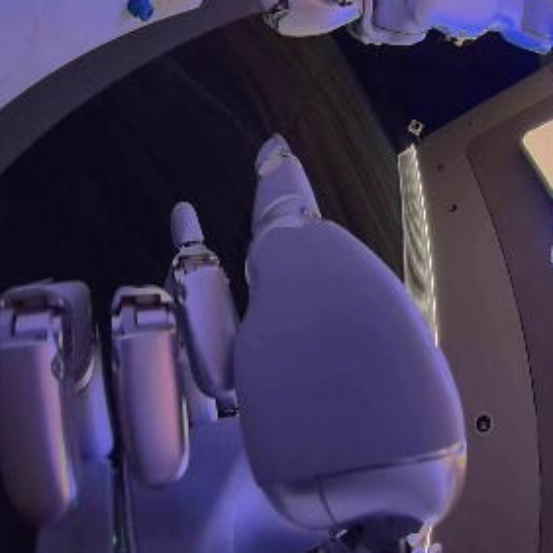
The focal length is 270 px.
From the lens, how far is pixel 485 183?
5.886 feet

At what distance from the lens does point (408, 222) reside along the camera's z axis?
87.84 inches

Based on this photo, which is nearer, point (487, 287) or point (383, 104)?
point (487, 287)

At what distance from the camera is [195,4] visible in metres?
0.286

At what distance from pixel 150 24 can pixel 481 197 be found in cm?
242.0

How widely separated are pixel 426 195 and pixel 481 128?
888 millimetres

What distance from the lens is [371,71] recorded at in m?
2.142

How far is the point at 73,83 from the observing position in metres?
0.190

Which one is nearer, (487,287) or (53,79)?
(53,79)

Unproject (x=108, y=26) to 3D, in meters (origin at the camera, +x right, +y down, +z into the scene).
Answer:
(-0.159, -0.192, 0.174)

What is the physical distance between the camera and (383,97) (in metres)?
2.307

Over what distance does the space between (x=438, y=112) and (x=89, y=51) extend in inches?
123.65

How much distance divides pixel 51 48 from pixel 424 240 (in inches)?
93.71

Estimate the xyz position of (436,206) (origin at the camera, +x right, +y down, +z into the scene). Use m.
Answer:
(1.428, -0.477, 2.075)

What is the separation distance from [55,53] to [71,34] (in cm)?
1.9

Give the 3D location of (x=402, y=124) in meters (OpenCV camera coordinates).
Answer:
(1.381, -1.287, 2.473)

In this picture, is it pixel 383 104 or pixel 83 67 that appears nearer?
pixel 83 67

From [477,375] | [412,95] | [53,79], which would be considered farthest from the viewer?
[412,95]

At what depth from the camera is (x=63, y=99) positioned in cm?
18.4

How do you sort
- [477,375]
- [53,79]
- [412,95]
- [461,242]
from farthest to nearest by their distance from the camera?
[412,95]
[461,242]
[477,375]
[53,79]

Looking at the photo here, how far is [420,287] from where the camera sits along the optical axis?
1864 mm

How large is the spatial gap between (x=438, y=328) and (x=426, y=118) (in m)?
1.879

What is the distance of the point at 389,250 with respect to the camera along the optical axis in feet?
5.745
